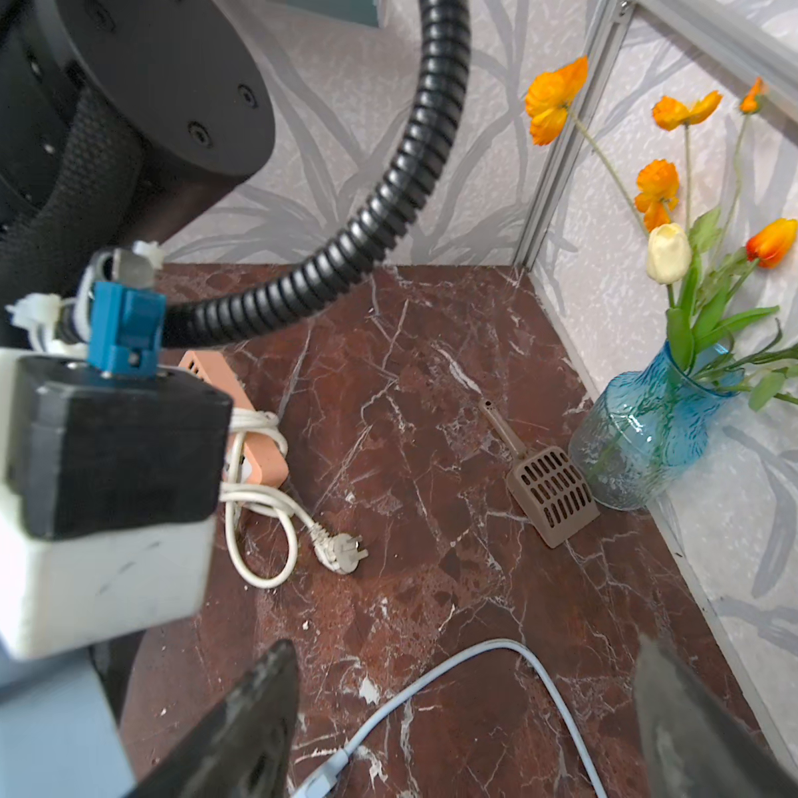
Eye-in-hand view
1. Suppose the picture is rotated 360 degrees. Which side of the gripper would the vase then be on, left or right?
right
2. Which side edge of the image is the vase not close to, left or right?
left
